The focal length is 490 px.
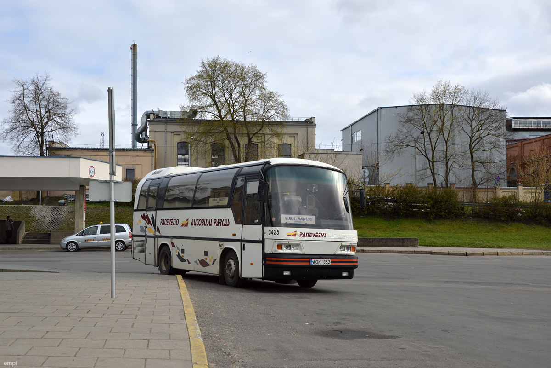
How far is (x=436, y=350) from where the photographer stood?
6148 mm

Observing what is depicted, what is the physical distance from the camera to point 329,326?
7508 mm

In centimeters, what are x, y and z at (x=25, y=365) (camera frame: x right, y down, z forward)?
(-230, 167, 455)

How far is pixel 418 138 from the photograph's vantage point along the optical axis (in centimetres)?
5575

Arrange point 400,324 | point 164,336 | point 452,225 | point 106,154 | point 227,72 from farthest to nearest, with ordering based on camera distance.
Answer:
point 106,154, point 227,72, point 452,225, point 400,324, point 164,336

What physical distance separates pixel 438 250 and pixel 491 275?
11338 mm

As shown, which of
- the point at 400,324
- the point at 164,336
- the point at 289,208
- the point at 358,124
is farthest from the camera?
the point at 358,124

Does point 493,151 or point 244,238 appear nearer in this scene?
point 244,238

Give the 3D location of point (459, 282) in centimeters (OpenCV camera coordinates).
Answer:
(517, 276, 1391)

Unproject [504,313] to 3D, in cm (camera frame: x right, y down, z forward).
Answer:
(411, 233, 888)

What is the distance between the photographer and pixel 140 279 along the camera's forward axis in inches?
483

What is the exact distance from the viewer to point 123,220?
43406 mm

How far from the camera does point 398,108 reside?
61000mm

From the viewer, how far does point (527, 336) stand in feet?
23.2

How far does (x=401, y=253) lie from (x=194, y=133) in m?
27.9

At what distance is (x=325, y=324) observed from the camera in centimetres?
769

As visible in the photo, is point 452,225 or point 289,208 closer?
point 289,208

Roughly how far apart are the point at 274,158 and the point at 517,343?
22.6 feet

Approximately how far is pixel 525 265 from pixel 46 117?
4798 centimetres

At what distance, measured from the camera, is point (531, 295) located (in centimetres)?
1145

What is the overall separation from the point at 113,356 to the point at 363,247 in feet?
82.0

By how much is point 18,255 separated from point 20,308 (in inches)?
823

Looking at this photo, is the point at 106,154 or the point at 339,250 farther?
the point at 106,154
